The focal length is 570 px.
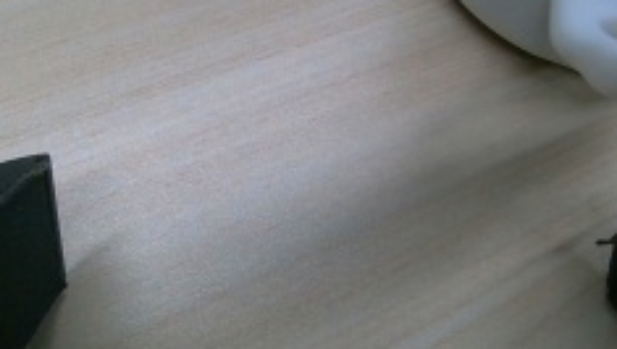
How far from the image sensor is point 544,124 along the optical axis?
4.54 inches

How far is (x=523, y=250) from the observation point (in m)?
0.103

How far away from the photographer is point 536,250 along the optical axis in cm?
10.3

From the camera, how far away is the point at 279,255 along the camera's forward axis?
0.330 ft

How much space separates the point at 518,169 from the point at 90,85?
87 mm

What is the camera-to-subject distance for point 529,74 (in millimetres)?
121

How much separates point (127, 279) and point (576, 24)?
85 mm

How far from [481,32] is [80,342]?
101mm

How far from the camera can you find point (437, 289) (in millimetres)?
99

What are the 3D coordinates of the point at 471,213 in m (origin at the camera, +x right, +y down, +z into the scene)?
(0.030, 0.007, 0.106)

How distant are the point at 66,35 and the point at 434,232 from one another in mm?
87

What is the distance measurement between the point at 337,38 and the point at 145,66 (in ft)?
0.136

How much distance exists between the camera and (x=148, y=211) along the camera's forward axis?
10.3cm

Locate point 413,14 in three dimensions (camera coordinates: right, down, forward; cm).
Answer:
(2.3, -3.6, 12.7)

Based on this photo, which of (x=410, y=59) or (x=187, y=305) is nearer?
(x=187, y=305)

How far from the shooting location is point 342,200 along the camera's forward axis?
10.6cm

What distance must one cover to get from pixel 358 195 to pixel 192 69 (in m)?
0.044

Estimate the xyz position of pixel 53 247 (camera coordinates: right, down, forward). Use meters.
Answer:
(-0.037, 0.011, 0.081)

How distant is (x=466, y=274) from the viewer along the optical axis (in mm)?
101
